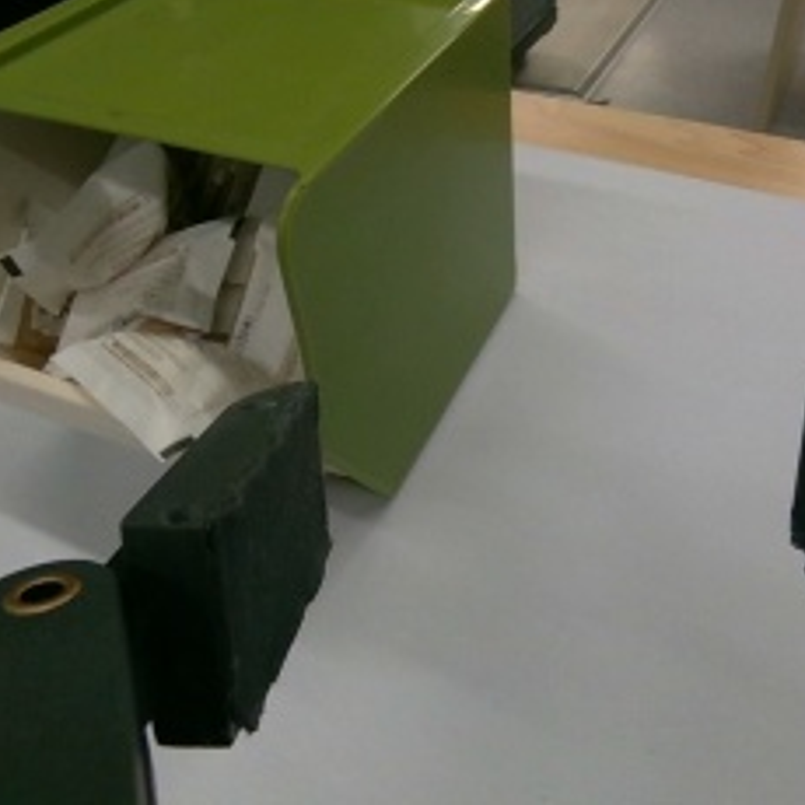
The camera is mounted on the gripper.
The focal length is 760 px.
1. Splitting the photo down the middle, which half would be wrong to throw away if the thin white paper sachet seen at [71, 253] is needed, left or right? Format: JSON
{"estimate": "left"}
2. If you had to point to where the thin white paper sachet seen at [71, 253] is, would you point right or left of centre? Format: JSON
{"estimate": "left"}
